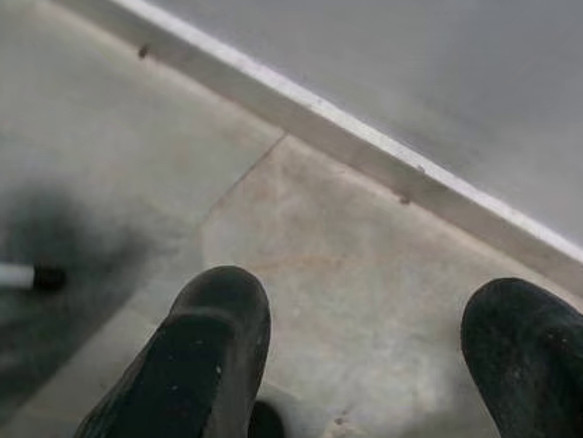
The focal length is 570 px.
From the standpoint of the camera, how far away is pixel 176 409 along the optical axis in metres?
0.060

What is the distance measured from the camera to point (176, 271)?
0.667 meters

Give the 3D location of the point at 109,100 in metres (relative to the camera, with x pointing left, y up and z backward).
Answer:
(0.219, 0.142, -0.704)

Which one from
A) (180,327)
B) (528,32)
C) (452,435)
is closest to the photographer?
(180,327)

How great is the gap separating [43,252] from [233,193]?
0.224 meters

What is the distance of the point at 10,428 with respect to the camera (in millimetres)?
616

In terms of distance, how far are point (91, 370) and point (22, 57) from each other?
0.383m

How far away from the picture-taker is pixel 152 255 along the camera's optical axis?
0.669 metres

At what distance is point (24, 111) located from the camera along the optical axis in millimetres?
696

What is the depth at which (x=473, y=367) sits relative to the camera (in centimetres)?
9.8

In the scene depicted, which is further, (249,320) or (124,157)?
(124,157)

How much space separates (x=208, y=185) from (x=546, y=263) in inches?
16.51

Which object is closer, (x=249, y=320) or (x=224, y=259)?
(x=249, y=320)

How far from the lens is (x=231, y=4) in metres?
0.572

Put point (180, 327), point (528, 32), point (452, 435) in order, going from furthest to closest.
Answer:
1. point (452, 435)
2. point (528, 32)
3. point (180, 327)

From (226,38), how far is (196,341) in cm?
60.5

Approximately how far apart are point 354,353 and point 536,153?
0.305 meters

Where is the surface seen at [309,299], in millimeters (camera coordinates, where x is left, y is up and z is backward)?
(-21, -96, -671)

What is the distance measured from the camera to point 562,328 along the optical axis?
0.075 meters

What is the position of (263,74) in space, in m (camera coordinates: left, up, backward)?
(0.031, 0.160, -0.643)

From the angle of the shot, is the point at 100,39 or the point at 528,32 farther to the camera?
the point at 100,39

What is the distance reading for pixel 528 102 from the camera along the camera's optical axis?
47.1 cm

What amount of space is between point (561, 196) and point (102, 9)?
0.555 metres
